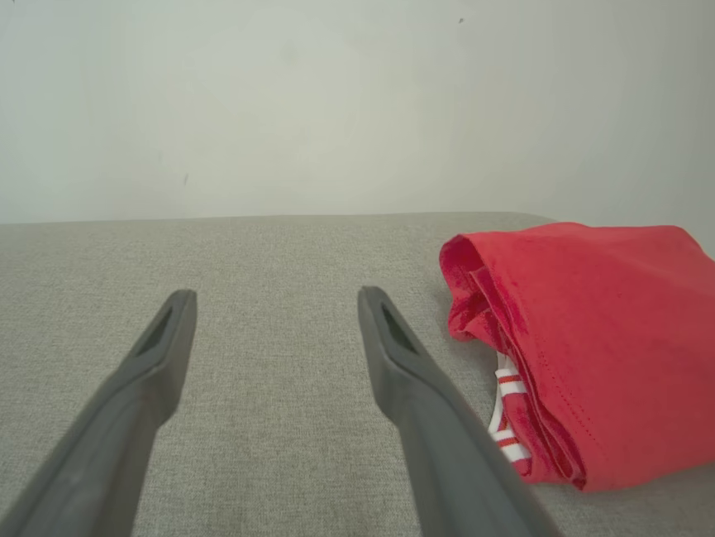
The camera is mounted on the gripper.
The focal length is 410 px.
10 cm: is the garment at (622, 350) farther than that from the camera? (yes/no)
yes
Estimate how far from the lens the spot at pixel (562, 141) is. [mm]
653 mm
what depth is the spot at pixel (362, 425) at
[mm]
217 mm
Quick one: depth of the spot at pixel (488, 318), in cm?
24.9 cm
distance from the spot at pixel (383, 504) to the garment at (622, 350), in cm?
14.4 cm
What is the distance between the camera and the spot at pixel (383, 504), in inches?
7.3 in
